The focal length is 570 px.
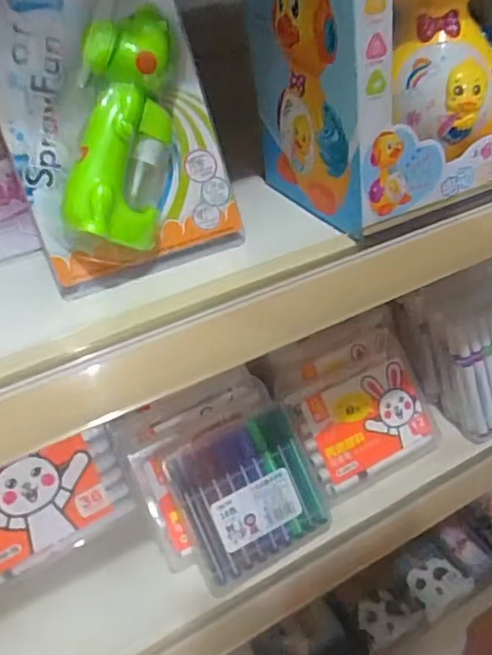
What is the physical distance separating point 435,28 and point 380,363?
0.386 meters

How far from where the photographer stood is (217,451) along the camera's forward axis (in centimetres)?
59.1

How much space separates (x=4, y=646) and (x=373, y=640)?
1.696 ft

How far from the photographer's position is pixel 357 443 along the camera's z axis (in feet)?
2.138

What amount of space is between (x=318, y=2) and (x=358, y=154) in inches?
3.61

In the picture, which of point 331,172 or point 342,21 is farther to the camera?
point 331,172

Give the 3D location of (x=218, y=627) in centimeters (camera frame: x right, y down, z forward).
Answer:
(-2.5, 29.3, 58.4)

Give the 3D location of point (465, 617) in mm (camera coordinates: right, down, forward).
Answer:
(339, 444, 887)

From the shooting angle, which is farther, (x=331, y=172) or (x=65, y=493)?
(x=65, y=493)

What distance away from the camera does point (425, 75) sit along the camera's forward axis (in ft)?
1.305

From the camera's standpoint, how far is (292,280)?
0.378 m

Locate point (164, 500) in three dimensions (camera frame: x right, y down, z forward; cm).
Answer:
(-8.1, 17.3, 59.6)

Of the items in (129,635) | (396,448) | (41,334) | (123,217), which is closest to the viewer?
(123,217)

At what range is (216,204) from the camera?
1.327 feet

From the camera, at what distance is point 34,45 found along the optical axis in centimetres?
35.6

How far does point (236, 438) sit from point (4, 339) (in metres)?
0.243

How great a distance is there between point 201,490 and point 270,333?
0.862 ft

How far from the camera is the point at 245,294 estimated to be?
0.371m

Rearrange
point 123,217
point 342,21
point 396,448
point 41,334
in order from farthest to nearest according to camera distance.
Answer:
point 396,448 > point 41,334 > point 123,217 > point 342,21

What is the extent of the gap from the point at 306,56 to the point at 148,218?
0.148 m

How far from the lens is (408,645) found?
863mm

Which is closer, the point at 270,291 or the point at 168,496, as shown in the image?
the point at 270,291

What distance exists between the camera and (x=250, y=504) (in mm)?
588
